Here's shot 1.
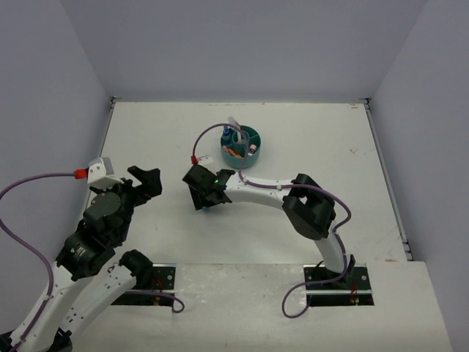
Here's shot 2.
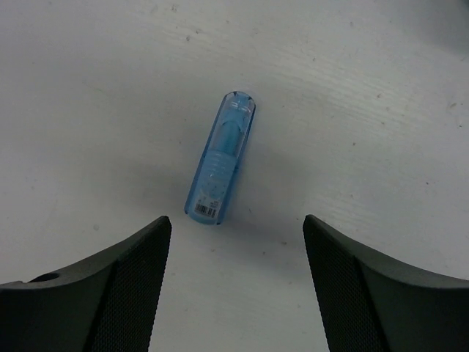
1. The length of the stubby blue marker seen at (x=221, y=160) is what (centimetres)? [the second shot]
8.3
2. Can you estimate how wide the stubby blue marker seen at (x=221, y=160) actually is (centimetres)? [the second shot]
2.4
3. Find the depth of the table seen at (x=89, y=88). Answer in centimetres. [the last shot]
17.9
